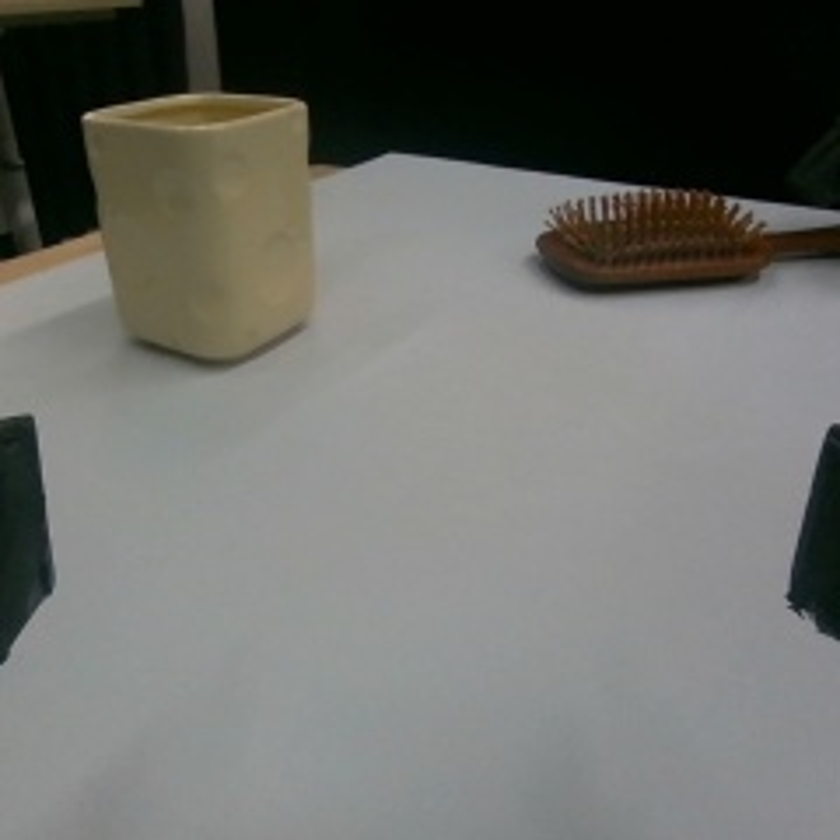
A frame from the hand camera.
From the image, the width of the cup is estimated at 97 millimetres.
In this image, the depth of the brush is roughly 450 millimetres.
